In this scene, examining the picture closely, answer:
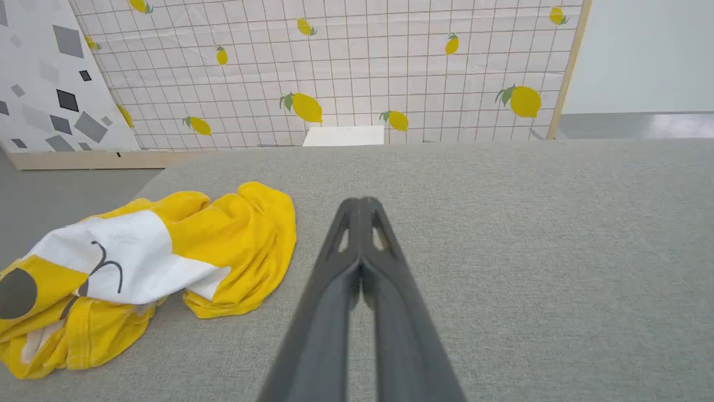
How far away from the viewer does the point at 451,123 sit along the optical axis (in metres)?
0.939

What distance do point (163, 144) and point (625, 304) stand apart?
115.9 cm

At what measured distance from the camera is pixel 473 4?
75.0 cm

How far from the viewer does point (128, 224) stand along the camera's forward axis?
209mm

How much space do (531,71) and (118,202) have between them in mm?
1207

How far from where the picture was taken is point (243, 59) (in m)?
0.854

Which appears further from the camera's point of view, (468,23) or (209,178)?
(468,23)

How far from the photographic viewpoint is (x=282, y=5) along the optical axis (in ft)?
2.524

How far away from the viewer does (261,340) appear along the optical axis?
235 millimetres

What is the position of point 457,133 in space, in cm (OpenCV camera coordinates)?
(28.5, -19.3, 95.0)

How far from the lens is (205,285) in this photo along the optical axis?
9.44 inches

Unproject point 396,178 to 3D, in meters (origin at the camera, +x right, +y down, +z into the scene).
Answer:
(0.044, -0.025, 0.372)

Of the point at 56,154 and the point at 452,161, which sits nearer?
the point at 452,161

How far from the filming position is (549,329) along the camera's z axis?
0.226 m

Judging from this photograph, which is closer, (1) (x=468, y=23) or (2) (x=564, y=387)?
(2) (x=564, y=387)

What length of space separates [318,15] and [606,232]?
2.454ft

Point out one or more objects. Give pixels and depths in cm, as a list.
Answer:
- garment (129, 272): 20.9 cm

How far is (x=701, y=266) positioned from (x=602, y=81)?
0.999 metres
